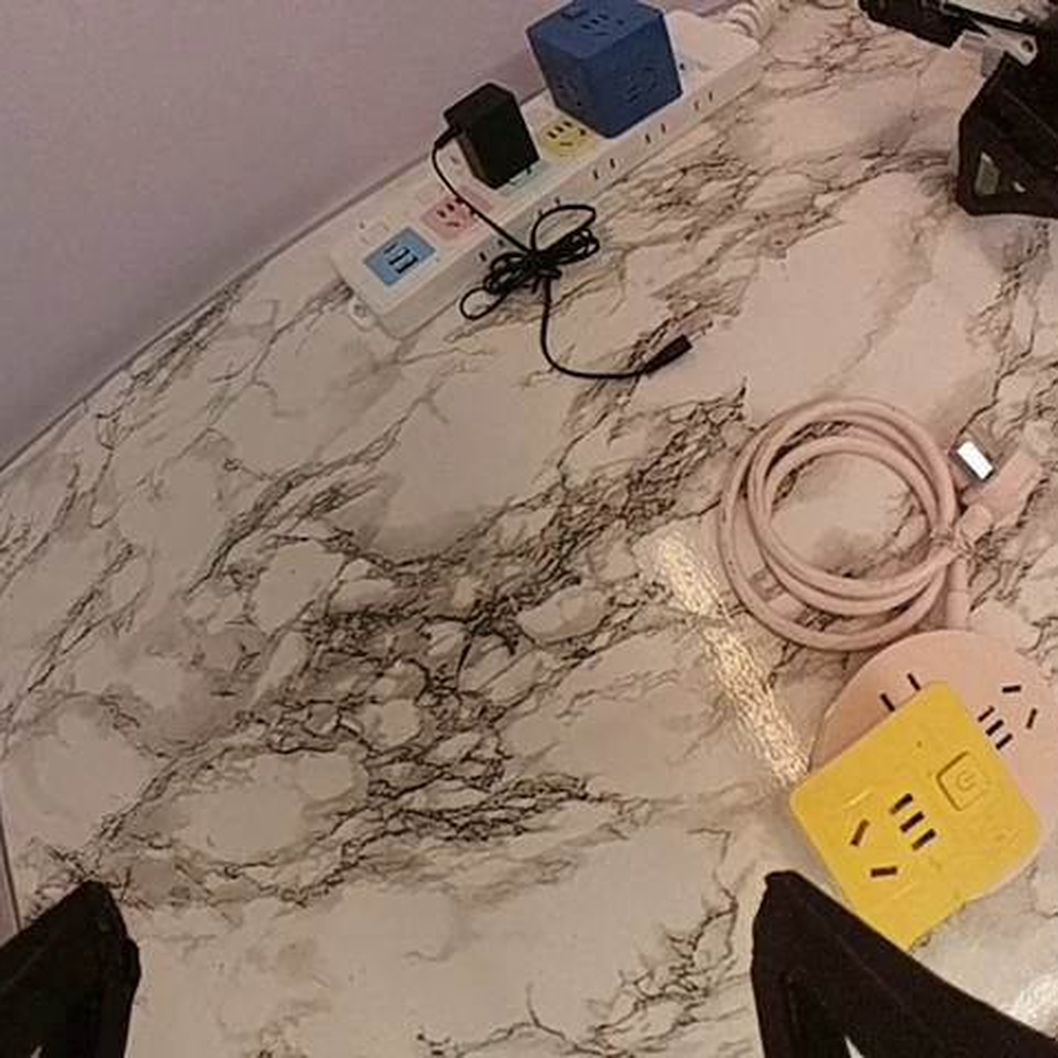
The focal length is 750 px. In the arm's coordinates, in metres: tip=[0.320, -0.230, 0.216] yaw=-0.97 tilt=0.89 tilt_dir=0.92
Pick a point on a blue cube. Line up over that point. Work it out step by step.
Blue cube: at (607, 60)
Going straight down, the gripper lands at: (634, 864)
Gap right in the image: about 0.051 m (measured in the arm's xy plane; from this camera angle, the point appears left of the landing spot)
Gap up in the image: about 0.374 m
Image right, in the arm's axes = (cos(yaw), sin(yaw)) = (cos(-0.97), sin(-0.97)) = (0.565, -0.825)
Image up, in the arm's axes = (-sin(yaw), cos(yaw)) = (0.825, 0.565)
Move = gap right * image right + gap up * image up = 0.051 * (0.565, -0.825) + 0.374 * (0.825, 0.565) = (0.337, 0.169) m
Goal = tip + move = (0.320, -0.230) + (0.337, 0.169) = (0.657, -0.061) m
Distance to move = sqrt(0.337^2 + 0.169^2) = 0.377 m
Already lined up (within 0.02 m)? 0.377 >= 0.02, so no
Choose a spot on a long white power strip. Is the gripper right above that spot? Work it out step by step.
Long white power strip: at (411, 252)
Going straight down, the gripper lands at: (634, 864)
Gap right in the image: about -0.083 m
Gap up in the image: about 0.319 m
Image right, in the arm's axes = (cos(yaw), sin(yaw)) = (cos(-0.97), sin(-0.97)) = (0.565, -0.825)
Image up, in the arm's axes = (-sin(yaw), cos(yaw)) = (0.825, 0.565)
Move = gap right * image right + gap up * image up = -0.083 * (0.565, -0.825) + 0.319 * (0.825, 0.565) = (0.216, 0.249) m
Goal = tip + move = (0.320, -0.230) + (0.216, 0.249) = (0.536, 0.019) m
Distance to move = sqrt(0.216^2 + 0.249^2) = 0.330 m
Lined up (within 0.02 m)? 0.330 >= 0.02, so no
